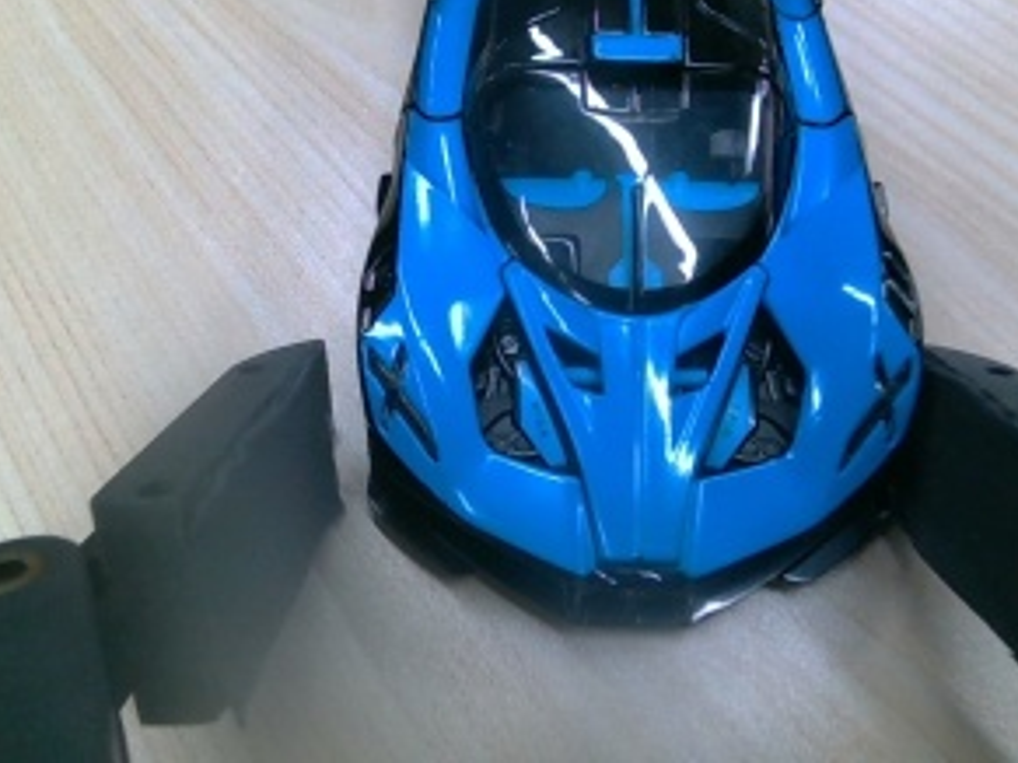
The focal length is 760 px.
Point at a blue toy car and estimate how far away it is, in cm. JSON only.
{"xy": [641, 316], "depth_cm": 7.7}
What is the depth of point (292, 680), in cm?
9.4
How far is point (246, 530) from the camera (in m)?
0.069
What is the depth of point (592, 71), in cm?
8.5
